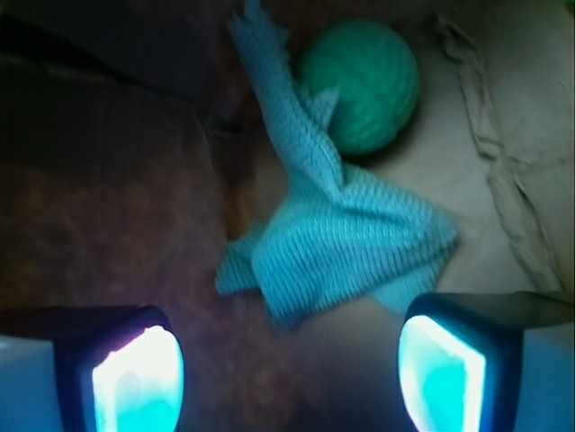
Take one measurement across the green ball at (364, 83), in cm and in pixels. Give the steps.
True size ≈ 4.0 cm
Opposite edges: (330, 28), (396, 135)
Size in the image = √((396 - 330)² + (135 - 28)²) = 126 px
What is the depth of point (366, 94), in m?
0.086
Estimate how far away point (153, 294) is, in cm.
9.8
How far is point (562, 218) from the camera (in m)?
0.084
